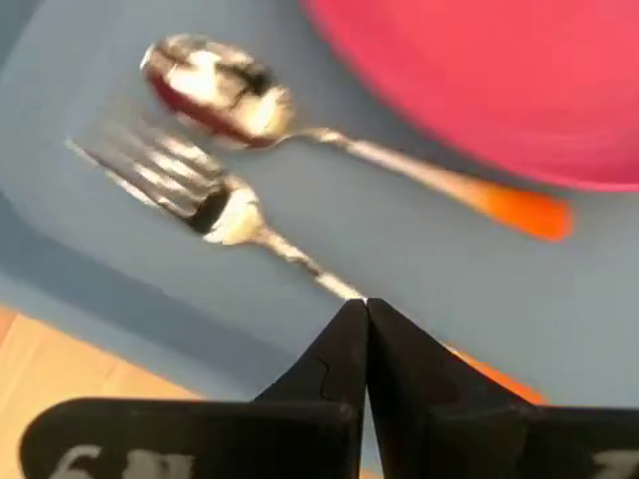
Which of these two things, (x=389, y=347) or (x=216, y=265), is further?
(x=216, y=265)

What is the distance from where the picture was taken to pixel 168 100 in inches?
6.22

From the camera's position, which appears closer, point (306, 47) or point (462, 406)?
point (462, 406)

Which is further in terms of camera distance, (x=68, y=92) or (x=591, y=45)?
(x=591, y=45)

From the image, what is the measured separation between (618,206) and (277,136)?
0.480ft

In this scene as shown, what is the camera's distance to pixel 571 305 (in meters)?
0.179

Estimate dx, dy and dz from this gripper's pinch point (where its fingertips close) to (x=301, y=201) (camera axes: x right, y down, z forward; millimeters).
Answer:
(-18, -35, 56)

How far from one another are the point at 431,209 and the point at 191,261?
9.5 centimetres

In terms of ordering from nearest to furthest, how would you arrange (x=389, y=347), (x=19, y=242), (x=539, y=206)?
(x=389, y=347)
(x=19, y=242)
(x=539, y=206)

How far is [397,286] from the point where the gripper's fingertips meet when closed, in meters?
0.064

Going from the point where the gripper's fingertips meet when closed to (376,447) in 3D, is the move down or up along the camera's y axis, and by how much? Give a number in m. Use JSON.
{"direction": "down", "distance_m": 0.060}

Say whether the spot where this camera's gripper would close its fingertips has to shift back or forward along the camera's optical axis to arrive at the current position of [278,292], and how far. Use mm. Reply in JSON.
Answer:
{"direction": "forward", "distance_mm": 54}

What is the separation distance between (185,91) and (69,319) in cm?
9.3

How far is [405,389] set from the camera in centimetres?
6.9

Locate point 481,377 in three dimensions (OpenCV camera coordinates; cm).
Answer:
(2.5, 2.1, 6.5)

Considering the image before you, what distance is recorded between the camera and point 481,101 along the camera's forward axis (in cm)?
17.2

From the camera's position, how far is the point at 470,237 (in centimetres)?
17.3

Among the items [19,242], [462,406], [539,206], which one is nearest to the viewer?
[462,406]

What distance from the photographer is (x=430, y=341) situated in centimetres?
7.9

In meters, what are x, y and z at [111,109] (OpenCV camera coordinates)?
(-0.076, -0.047, 0.156)

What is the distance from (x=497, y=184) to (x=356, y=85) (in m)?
0.069

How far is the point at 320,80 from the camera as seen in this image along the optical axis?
16.7 centimetres

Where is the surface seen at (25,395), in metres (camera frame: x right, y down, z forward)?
(-0.104, 0.056, 0.151)

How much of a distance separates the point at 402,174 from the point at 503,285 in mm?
61

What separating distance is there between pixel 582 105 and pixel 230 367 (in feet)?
0.581

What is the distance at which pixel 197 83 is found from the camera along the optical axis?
0.521 ft

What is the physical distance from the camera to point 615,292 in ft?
0.594
